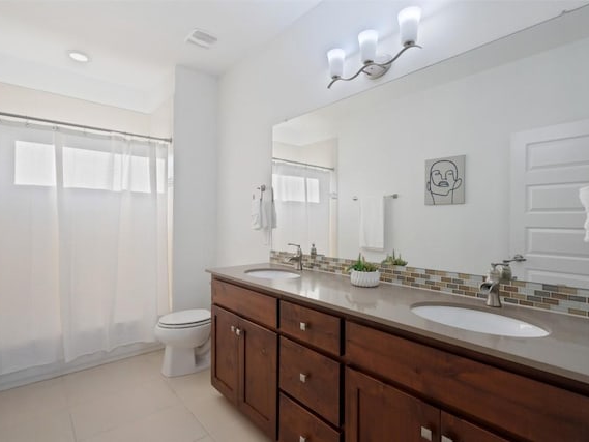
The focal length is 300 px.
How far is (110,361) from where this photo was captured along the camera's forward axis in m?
2.55

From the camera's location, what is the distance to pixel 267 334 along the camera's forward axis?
155cm

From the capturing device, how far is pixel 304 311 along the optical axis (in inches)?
52.8

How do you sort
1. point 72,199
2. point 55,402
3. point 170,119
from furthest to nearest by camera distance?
point 170,119
point 72,199
point 55,402

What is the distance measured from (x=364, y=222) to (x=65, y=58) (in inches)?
117

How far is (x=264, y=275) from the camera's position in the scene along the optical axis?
2.11m

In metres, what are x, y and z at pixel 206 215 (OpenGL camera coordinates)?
(-0.89, 0.05, -2.97)

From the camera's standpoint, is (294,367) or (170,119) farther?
(170,119)

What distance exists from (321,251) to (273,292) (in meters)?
0.64

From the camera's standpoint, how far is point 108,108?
3.20m

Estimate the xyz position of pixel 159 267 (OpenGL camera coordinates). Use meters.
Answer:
(-1.26, -0.44, -2.75)

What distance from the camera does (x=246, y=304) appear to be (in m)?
1.69

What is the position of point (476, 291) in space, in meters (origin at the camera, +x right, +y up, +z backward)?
(0.79, -0.31, -1.33)

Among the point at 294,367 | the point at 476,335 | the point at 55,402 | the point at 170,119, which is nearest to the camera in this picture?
the point at 476,335

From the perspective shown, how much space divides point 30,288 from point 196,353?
1.33 meters

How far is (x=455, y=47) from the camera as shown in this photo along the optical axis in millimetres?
1399

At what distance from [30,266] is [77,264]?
29 cm

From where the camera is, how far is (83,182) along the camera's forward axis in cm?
239

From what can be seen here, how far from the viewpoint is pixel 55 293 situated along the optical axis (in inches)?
89.4

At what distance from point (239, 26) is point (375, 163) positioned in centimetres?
151

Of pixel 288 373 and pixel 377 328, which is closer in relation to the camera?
pixel 377 328

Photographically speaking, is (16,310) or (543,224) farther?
(16,310)

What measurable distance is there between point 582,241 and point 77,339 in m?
3.17
